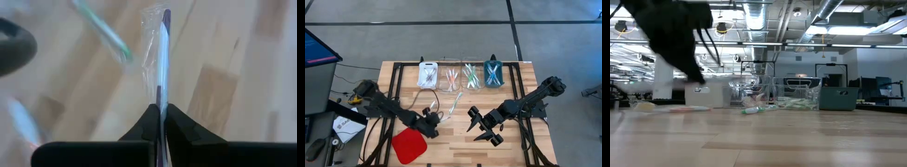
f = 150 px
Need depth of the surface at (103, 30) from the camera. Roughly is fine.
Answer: approximately 212 millimetres
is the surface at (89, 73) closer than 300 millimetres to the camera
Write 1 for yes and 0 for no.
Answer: 1
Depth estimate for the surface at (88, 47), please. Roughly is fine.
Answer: approximately 204 millimetres
